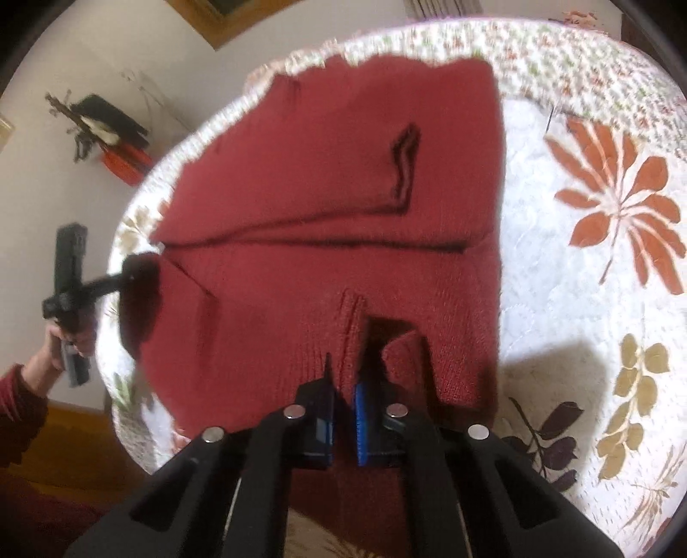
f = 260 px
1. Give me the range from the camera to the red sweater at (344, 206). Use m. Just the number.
0.19
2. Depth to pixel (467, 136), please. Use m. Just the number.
0.15
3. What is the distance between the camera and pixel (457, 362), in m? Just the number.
0.13
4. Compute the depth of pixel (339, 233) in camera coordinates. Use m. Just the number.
0.19
